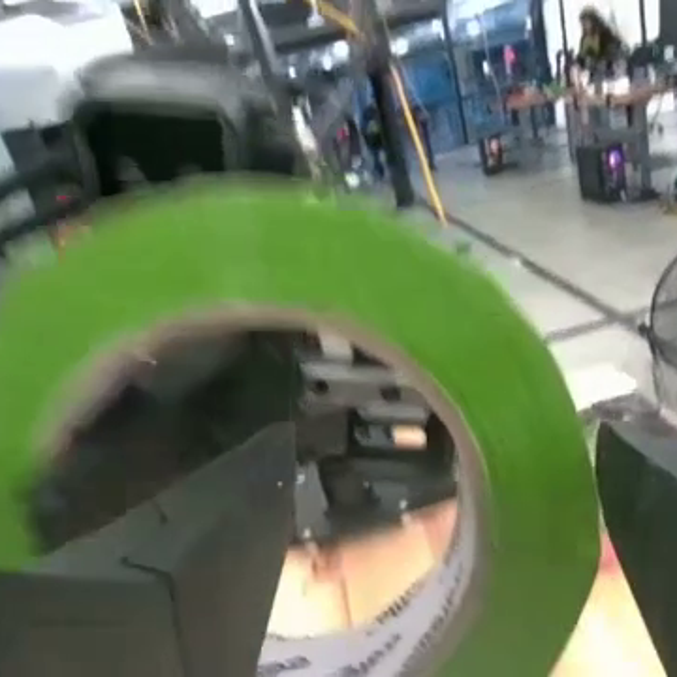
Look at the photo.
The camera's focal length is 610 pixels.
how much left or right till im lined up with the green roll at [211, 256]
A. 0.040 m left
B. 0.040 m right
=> A
